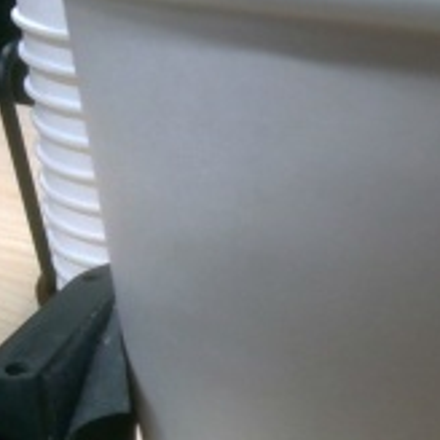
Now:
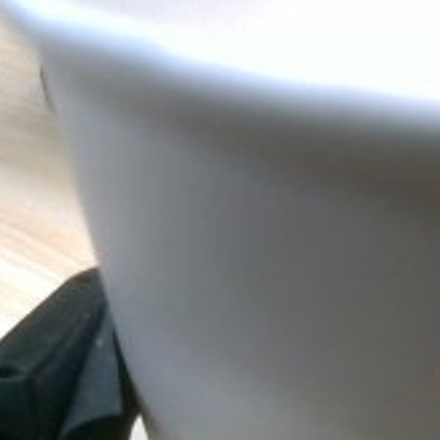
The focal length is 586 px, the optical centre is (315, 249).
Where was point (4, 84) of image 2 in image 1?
[1, 298]
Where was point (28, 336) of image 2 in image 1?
on the gripper
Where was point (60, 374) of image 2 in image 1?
on the gripper
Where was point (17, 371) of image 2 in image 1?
on the gripper
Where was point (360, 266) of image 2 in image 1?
out of view
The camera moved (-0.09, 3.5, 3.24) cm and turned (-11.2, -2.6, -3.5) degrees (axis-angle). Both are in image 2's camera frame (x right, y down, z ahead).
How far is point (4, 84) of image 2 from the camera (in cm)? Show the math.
In image 1: (1, 298)
Lens distortion: small
Corrected for the turn = (1, 298) rotated by (11.2, 2.6, 3.5) degrees = (34, 165)
Parallax in y = 165 - 84 = 81 px
Pixels from centre = 165 - 249 = -84 px
Depth = (focal length · move down - pixels from centre · move ahead) / parallax = (586 · 3.5 - (-84) · 3.24) / 81 = (2051 - (-272.16)) / 81 = 2323.16 / 81 = 28.7 cm
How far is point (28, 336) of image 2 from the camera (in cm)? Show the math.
In image 1: it moves with the camera, so can't triangulate
Estimated depth ≈ 6.7 cm
